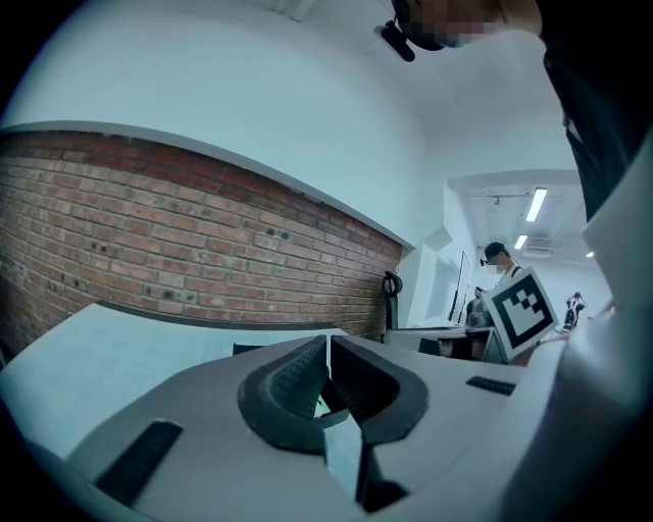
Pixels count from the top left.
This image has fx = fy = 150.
Of the spot at pixel [353, 244] and the spot at pixel [382, 320], which is a longer way from the camera?
It would be the spot at pixel [382, 320].

Of the spot at pixel [389, 226] and the spot at pixel [355, 197], which is a longer way from the camera?
It would be the spot at pixel [389, 226].

Of the spot at pixel [417, 144] and the spot at pixel [369, 133], which is a longer way from the camera?
It would be the spot at pixel [417, 144].

What is the direct line distance between the spot at pixel [389, 226] and the spot at pixel [292, 119]? (Unit: millimeters)
They're about 804 mm apart.

Estimate how far from the lens the spot at pixel [292, 119] is. (Unit: millimeters)
516 mm, roughly.

